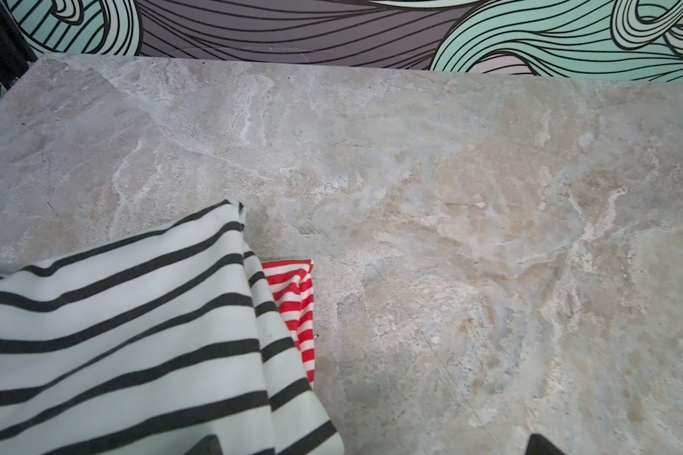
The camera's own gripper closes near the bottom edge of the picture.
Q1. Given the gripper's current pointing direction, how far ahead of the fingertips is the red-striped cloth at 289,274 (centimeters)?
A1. about 8.4 centimeters

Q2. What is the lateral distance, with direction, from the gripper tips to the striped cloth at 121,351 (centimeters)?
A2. left: 9.3 centimeters

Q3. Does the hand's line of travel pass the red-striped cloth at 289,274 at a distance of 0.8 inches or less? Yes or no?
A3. no

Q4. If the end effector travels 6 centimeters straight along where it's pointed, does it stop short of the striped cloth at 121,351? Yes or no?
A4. no

